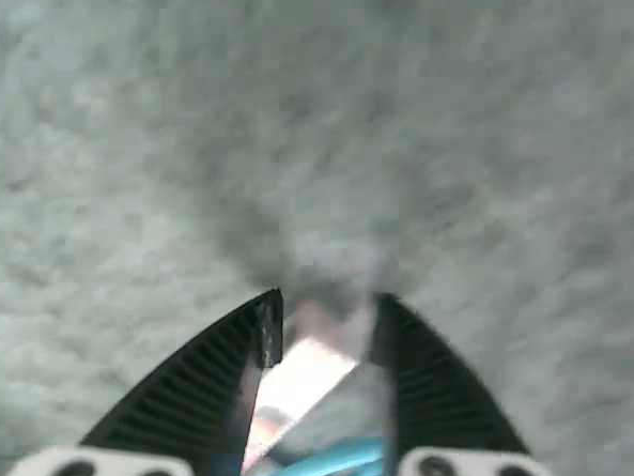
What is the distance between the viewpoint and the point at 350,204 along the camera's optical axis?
11.4 centimetres

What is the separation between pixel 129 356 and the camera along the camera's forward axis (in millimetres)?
138

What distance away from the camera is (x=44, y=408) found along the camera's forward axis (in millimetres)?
149

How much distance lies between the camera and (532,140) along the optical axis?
0.10 m

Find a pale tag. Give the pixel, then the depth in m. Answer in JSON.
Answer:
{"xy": [300, 375], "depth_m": 0.127}

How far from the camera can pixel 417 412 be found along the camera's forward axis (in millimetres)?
88

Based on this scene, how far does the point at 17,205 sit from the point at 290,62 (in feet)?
0.24

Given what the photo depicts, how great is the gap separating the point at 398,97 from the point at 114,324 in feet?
0.31

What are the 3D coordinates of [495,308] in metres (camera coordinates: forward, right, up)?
(0.126, 0.047, -0.018)

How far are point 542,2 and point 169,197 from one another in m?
0.09

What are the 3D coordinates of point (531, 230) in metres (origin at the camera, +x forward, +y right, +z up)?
(0.115, 0.051, 0.002)

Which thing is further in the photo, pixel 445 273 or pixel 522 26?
pixel 445 273

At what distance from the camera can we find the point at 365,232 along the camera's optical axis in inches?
4.60

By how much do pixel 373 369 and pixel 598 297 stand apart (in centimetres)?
6.2

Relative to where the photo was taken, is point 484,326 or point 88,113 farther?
point 484,326

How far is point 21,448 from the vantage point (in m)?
0.16

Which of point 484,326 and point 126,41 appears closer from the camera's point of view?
point 126,41

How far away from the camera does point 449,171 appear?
10.9 cm
